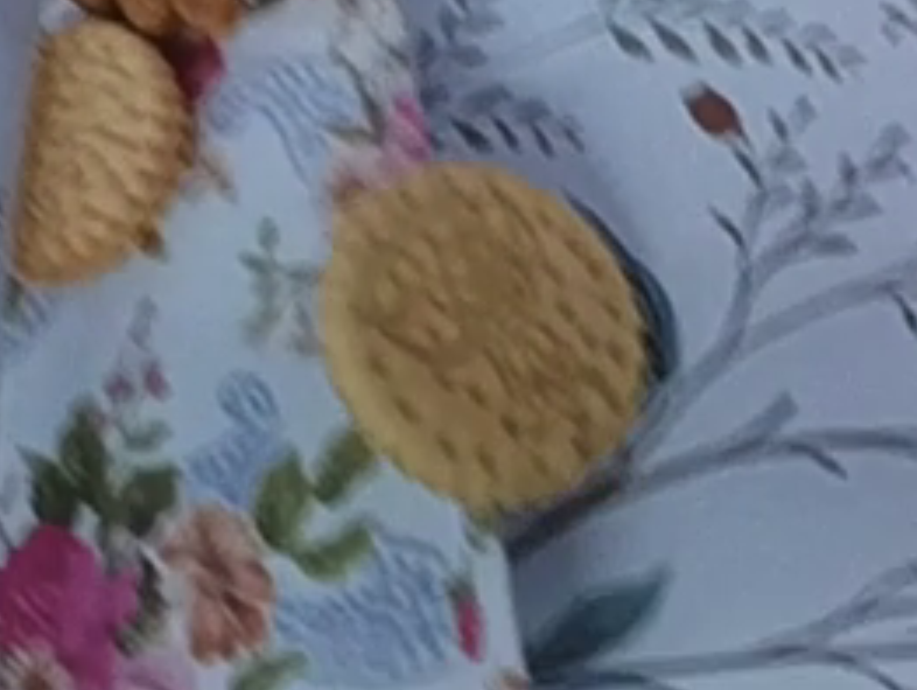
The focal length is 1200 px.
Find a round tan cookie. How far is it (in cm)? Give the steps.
Pixel: (474, 306)
Edges: (394, 183), (570, 486)
Span in pixels = √((570 − 394)² + (486 − 183)²) = 350 px
Physical span ≈ 4.6 cm
Depth = focal length × physical span / span in pixels = 1200 × 4.6 / 350 = 15.8 cm
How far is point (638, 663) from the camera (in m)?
0.167
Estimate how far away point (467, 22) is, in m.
0.182
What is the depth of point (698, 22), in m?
0.169
